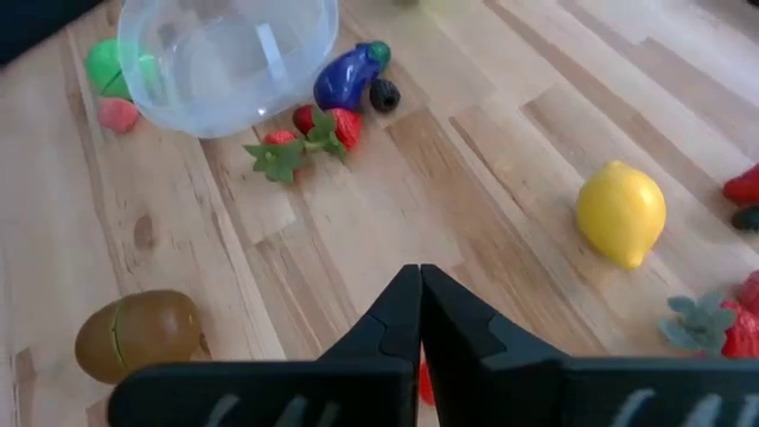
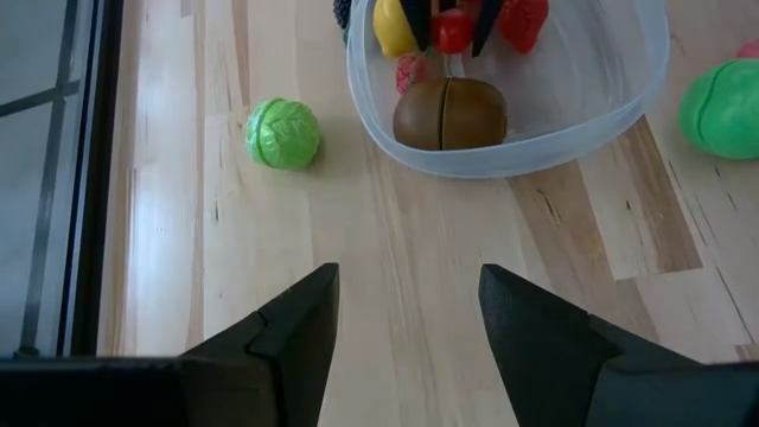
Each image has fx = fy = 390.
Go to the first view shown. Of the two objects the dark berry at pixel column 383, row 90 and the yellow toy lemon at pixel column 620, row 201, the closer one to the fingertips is the yellow toy lemon.
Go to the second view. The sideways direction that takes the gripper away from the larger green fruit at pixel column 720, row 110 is left.
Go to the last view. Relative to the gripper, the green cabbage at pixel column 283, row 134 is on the left.
